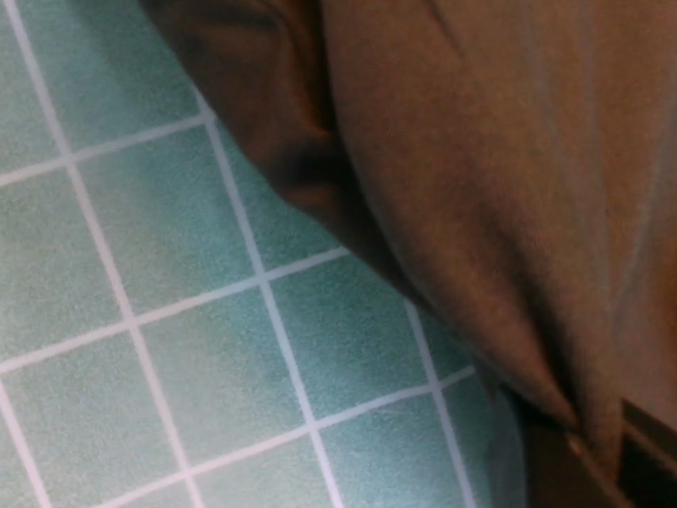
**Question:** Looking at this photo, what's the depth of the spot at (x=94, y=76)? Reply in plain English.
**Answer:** Measured from the camera, the spot at (x=94, y=76) is 178 millimetres away.

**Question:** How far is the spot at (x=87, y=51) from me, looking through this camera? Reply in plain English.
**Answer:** The depth of the spot at (x=87, y=51) is 178 millimetres.

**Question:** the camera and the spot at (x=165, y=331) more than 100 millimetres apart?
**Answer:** yes

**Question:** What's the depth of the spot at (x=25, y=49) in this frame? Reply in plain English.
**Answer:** The spot at (x=25, y=49) is at a depth of 174 millimetres.

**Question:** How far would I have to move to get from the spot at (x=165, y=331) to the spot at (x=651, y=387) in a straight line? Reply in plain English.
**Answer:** Straight-line distance, the spot at (x=165, y=331) to the spot at (x=651, y=387): 151 millimetres.

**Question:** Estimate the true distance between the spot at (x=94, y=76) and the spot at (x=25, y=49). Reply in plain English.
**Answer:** The 3D distance between the spot at (x=94, y=76) and the spot at (x=25, y=49) comes to 19 millimetres.

